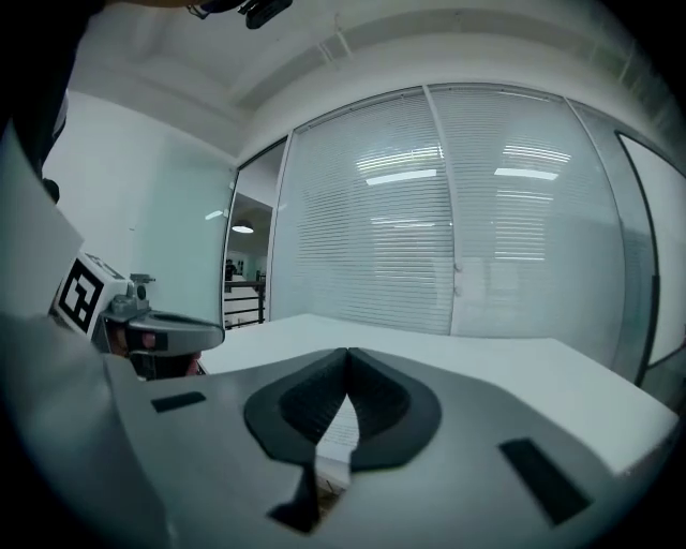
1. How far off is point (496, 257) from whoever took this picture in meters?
about 0.501 m
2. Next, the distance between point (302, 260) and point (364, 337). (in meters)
about 0.574 m
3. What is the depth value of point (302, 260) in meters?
about 0.926 m
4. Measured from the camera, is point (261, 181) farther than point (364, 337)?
yes
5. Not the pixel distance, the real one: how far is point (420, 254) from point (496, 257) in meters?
about 0.313 m
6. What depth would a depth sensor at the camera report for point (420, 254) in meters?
about 0.645 m
